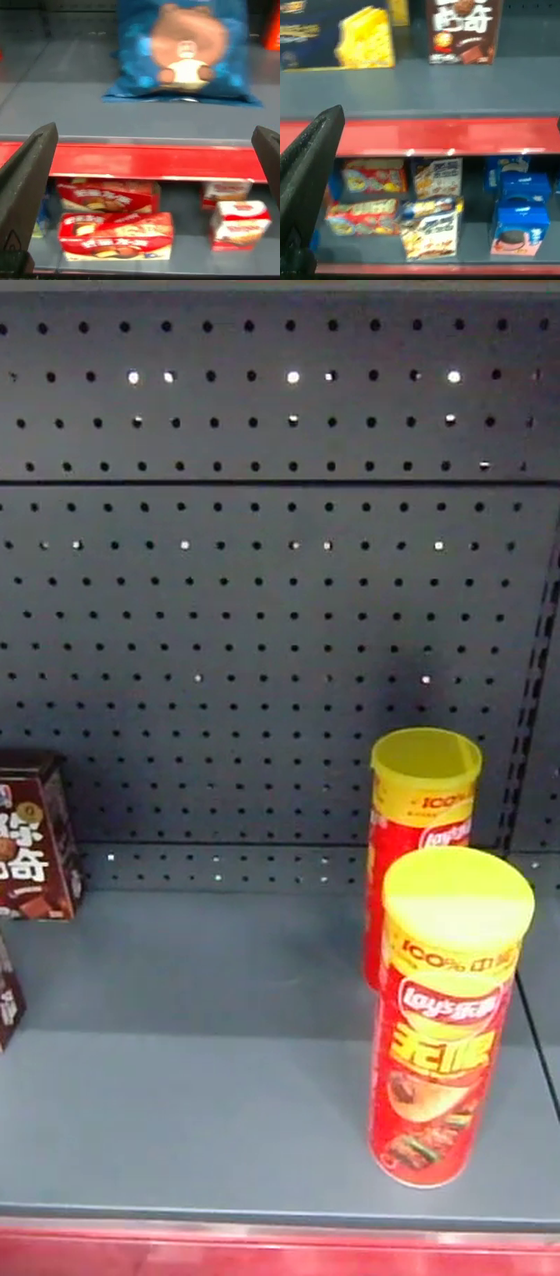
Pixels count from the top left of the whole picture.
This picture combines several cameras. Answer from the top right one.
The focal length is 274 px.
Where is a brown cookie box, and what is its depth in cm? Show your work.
Location: (464, 18)
Endpoints: (427, 20), (499, 20)
Size in the image = 499 − 427 = 72 px
Real size ≈ 9.0 cm
Depth = focal length × real size ÷ size in the image = 274 × 9.0 ÷ 72 = 34.2 cm
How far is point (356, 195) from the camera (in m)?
0.72
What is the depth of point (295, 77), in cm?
37.7
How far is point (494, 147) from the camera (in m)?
0.32
